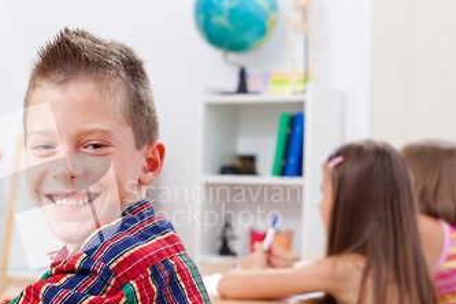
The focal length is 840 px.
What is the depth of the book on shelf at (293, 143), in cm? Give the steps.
Endpoints: (296, 112), (293, 176)
Actual size ≈ 26.6 cm
Apparent size = √((296 − 293)² + (176 − 112)²) = 64 px
Depth = focal length × actual size ÷ apparent size = 840 × 26.6 ÷ 64 = 349.1 cm
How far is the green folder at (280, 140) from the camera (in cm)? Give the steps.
Endpoints: (286, 112), (275, 175)
Actual size ≈ 26.9 cm
Apparent size = √((286 − 275)² + (175 − 112)²) = 64 px
Depth = focal length × actual size ÷ apparent size = 840 × 26.9 ÷ 64 = 353.1 cm
